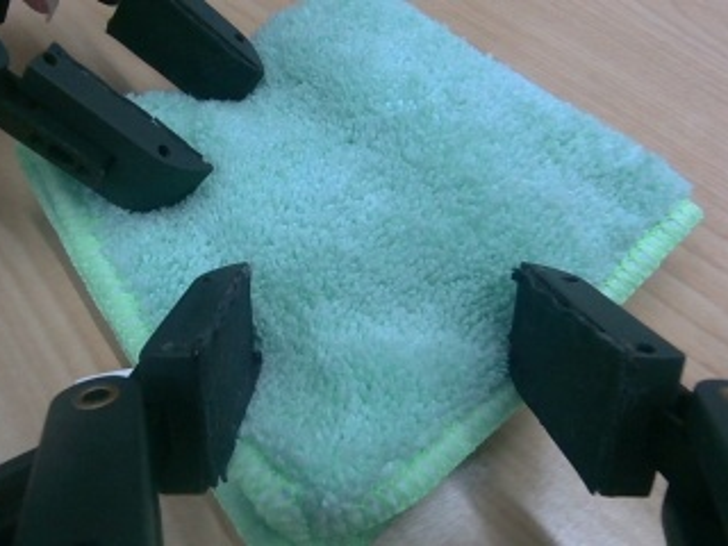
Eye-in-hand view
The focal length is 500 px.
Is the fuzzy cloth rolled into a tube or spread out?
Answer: Spread out
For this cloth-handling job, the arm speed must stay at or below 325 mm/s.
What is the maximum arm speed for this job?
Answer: The maximum arm speed is 325 mm/s.
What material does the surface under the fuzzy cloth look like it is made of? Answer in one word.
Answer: Wood
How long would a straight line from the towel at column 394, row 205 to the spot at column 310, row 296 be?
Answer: They're about 1.1 inches apart.
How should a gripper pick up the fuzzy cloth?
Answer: Pinch the fabric gently
